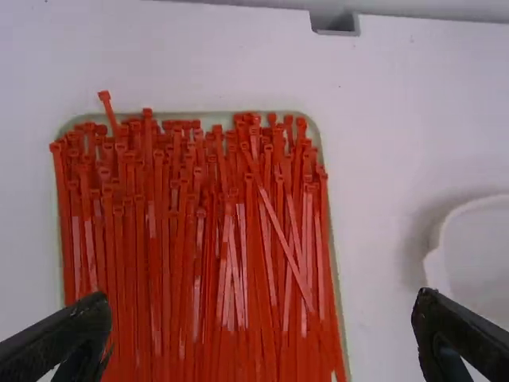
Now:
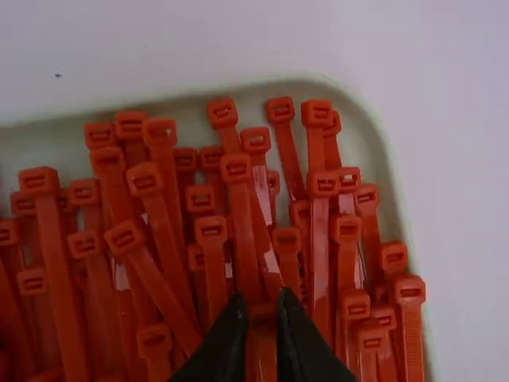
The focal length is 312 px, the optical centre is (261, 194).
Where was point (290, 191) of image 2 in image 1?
[289, 144]
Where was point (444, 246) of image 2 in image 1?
[339, 172]
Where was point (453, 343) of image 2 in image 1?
[340, 205]
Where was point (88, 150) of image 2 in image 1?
[230, 123]
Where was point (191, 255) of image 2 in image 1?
[260, 156]
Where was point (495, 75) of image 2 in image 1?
[360, 118]
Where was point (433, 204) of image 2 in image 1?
[336, 158]
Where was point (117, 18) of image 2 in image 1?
[238, 84]
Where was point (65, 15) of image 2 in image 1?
[223, 81]
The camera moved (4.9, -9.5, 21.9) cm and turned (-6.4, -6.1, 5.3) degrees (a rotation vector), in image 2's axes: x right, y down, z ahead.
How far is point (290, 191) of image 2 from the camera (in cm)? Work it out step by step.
Same point in image 1: (289, 144)
Lens distortion: small
With the camera's turn undone = (289, 144) rotated by (6.4, 6.1, -5.3) degrees = (317, 102)
Shift in y = 102 - 191 = -89 px
Pixels from centre = 102 - 194 = -92 px
Depth = (focal length * move down - pixels from centre * move ahead) / shift = (312 * (-9.5) - (-92) * 21.9) / (-89) = (-2964 - (-2014.8)) / (-89) = -949.2 / (-89) = 10.7 cm
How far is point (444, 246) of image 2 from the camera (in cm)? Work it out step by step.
Same point in image 1: (339, 172)
Lens distortion: small
With the camera's turn undone = (339, 172) rotated by (6.4, 6.1, -5.3) degrees = (373, 126)
Shift in y = 126 - 246 = -120 px
Pixels from centre = 126 - 194 = -68 px
Depth = (focal length * move down - pixels from centre * move ahead) / shift = (312 * (-9.5) - (-68) * 21.9) / (-120) = (-2964 - (-1489.2)) / (-120) = -1474.8 / (-120) = 12.3 cm
